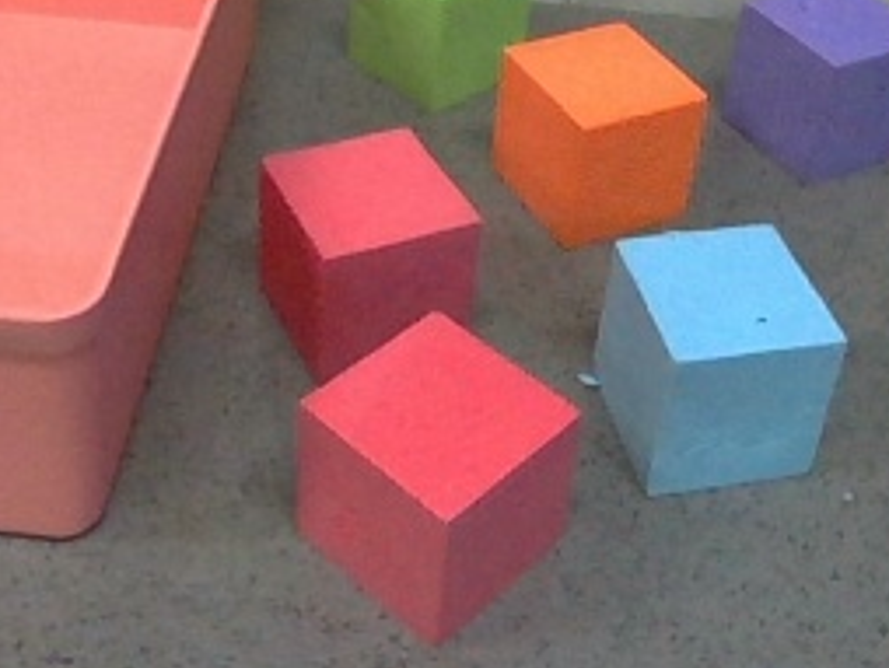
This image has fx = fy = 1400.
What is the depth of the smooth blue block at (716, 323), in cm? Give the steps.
Actual size ≈ 8.2 cm
Endpoints: (703, 231), (739, 481)
Apparent size = √((739 - 703)² + (481 - 231)²) = 253 px
Distance from the camera = focal length × actual size / apparent size = 1400 × 8.2 / 253 = 45.4 cm
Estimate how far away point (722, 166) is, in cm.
61.8
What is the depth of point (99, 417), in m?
0.401
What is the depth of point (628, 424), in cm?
46.5
